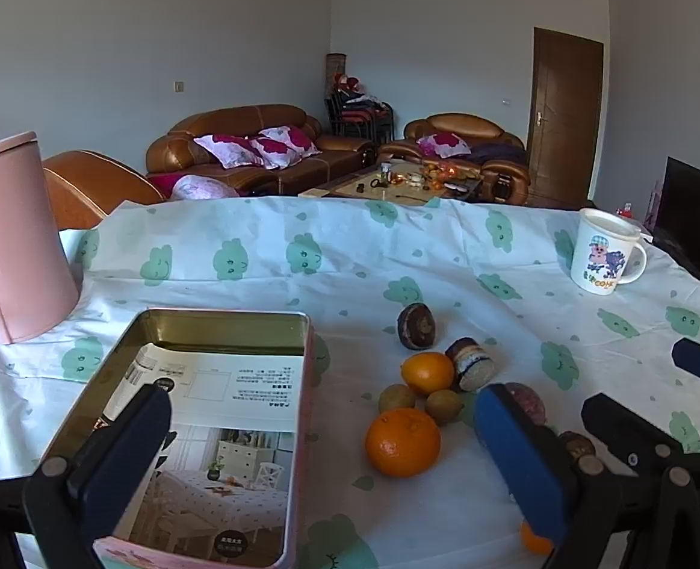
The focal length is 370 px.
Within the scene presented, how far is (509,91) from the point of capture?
3.58 metres

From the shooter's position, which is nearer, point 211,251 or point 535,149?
point 211,251

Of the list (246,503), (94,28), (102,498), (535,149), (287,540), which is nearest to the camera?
(102,498)

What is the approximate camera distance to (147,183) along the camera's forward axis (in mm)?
1146

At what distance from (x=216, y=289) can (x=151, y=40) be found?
2.76 metres

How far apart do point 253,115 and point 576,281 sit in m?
3.15

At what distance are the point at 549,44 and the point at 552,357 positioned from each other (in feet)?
14.97

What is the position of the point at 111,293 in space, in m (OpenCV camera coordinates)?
(-0.269, 0.011, 0.354)

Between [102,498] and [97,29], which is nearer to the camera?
[102,498]

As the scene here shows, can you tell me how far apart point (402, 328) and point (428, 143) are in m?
3.53

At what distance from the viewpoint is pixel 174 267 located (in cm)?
41.9

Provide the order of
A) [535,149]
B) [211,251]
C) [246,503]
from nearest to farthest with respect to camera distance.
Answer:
[246,503] → [211,251] → [535,149]

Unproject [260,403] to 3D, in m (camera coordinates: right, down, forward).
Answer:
(-0.065, 0.088, 0.258)

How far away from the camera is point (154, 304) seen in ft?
1.16

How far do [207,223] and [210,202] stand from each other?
0.129ft

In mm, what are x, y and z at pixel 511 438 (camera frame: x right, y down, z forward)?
(44, 41, 87)

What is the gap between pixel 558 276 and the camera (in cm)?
46.9

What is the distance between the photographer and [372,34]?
12.576 feet

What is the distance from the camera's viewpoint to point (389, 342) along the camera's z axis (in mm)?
330

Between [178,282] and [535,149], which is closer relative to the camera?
[178,282]

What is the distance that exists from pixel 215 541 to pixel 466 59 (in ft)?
15.28

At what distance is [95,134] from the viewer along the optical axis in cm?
188.1

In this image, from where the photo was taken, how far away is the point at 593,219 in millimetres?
431
